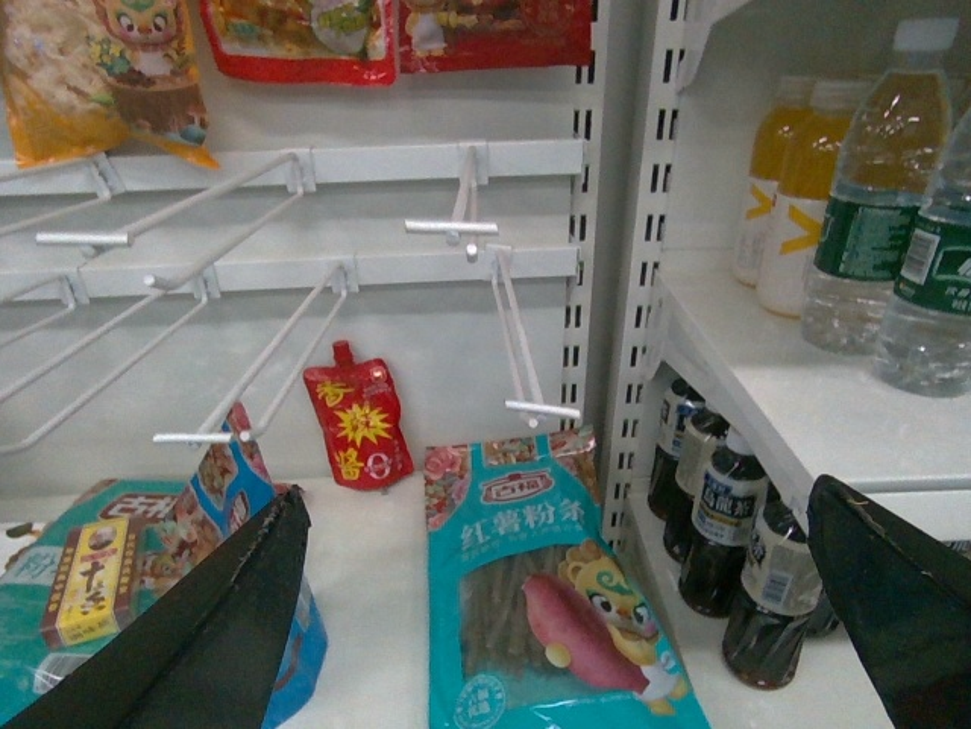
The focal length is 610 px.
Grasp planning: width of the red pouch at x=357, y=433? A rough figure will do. 9 centimeters
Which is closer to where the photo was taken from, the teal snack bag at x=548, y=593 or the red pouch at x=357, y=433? The teal snack bag
